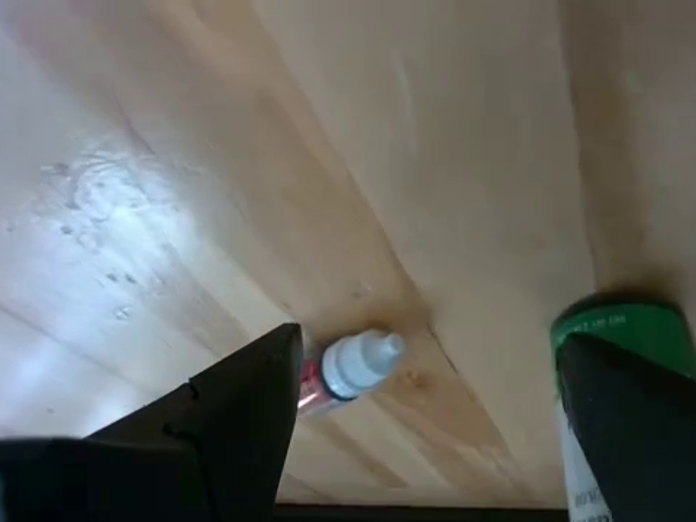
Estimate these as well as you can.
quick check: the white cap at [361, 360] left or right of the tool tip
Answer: left
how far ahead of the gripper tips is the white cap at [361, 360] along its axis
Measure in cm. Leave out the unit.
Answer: 1.7
